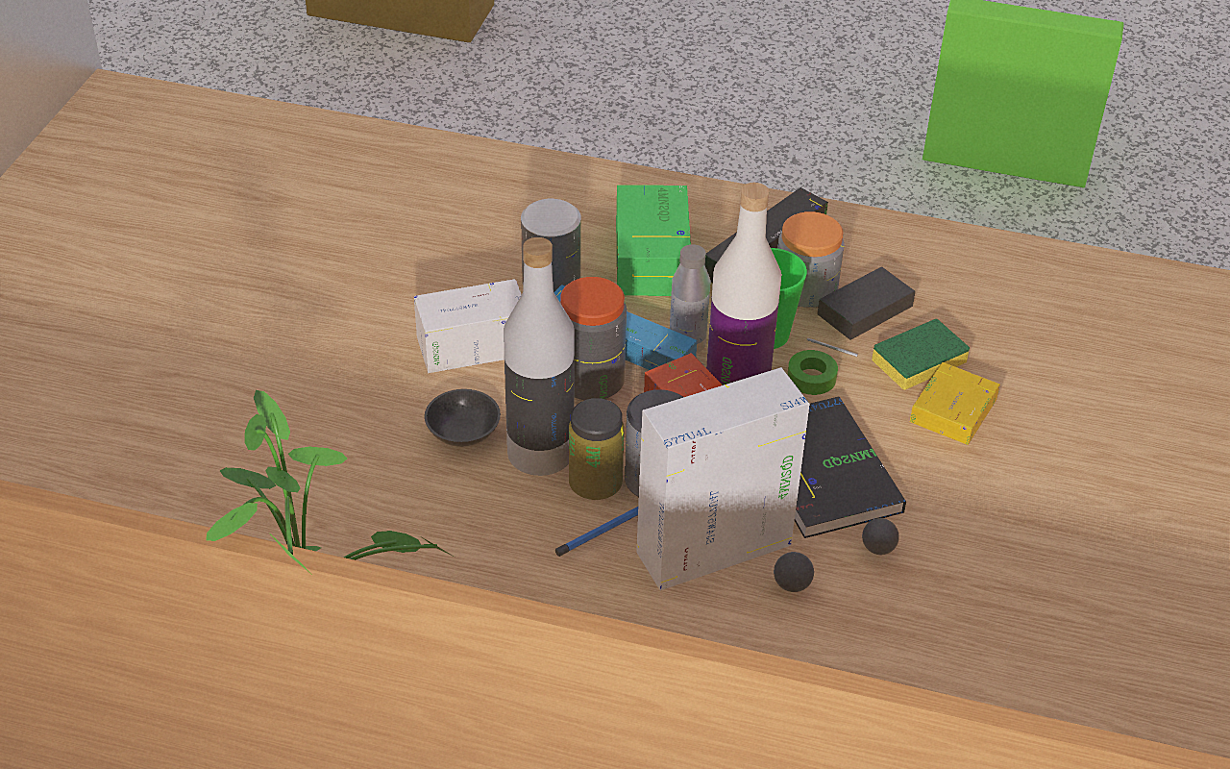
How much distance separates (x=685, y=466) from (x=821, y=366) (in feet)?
1.381

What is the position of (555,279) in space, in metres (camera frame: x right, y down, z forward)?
(-0.073, -0.131, 2.181)

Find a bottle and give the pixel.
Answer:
[691, 295]

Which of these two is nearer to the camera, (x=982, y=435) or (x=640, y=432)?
(x=640, y=432)

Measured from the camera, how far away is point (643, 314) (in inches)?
86.34

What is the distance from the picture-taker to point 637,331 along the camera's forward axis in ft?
6.947

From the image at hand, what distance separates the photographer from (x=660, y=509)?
1.792m

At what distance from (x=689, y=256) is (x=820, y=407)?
0.233 metres

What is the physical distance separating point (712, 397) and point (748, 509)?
14.3cm

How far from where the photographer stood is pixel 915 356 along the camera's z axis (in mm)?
2109

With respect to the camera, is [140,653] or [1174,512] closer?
[140,653]

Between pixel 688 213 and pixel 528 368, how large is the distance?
1.503ft

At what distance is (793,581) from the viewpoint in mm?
1842

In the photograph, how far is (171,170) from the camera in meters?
2.393

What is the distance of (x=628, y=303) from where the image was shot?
2.209 metres

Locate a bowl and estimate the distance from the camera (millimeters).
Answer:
(462, 417), 2047 millimeters

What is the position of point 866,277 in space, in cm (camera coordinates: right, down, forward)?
(31.7, -13.5, 221.3)

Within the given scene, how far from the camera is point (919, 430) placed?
80.81 inches

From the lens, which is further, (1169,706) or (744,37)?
(744,37)
